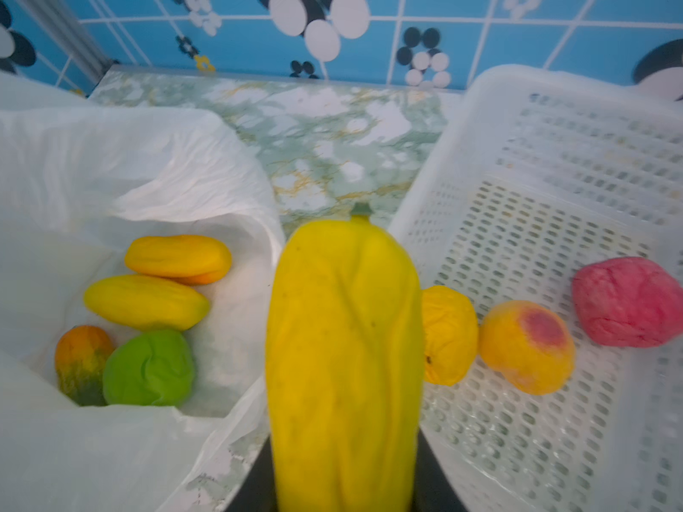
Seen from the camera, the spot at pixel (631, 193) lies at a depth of 27.8 cm.
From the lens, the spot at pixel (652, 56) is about 33.2 cm away.
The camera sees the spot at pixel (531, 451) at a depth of 24.3 cm.
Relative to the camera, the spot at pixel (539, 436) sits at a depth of 24.6 cm.
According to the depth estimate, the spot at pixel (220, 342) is 31.3 cm from the camera.
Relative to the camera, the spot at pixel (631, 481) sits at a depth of 22.2 cm.
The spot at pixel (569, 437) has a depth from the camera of 24.2 cm.
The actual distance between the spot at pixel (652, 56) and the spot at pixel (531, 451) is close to 44.1 cm.
